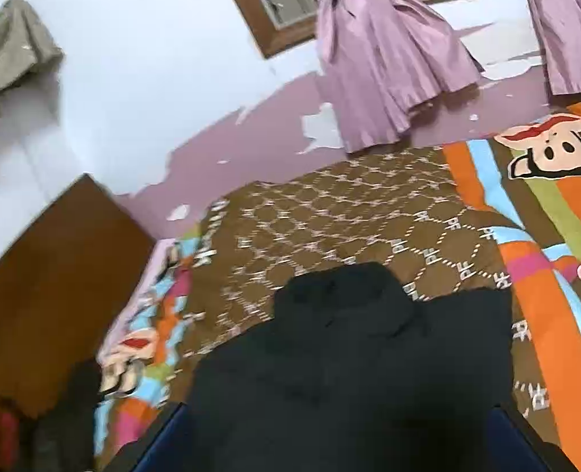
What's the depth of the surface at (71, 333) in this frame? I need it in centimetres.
roughly 98.4 centimetres
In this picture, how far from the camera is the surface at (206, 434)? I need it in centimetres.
roughly 43.7 centimetres
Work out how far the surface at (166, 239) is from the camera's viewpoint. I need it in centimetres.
roughly 153.0 centimetres
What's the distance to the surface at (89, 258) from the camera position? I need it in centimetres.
roughly 117.1 centimetres
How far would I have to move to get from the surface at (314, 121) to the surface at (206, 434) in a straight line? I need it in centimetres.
roughly 101.2 centimetres
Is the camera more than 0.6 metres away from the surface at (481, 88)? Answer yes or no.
yes
